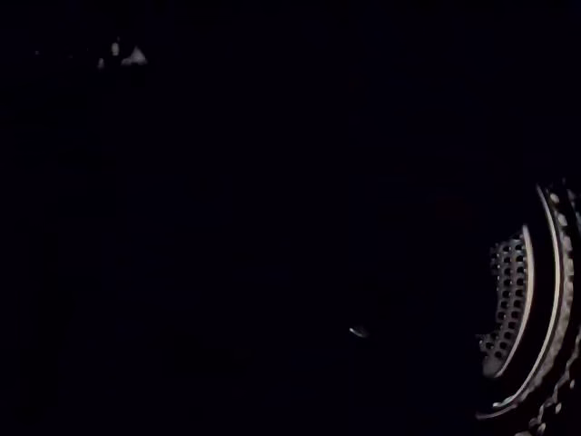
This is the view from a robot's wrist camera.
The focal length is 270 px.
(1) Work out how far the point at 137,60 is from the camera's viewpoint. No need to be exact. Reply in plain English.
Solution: 13 cm.
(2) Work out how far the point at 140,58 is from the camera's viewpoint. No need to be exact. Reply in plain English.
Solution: 13 cm.
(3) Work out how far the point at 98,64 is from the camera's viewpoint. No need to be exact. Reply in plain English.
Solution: 14 cm.
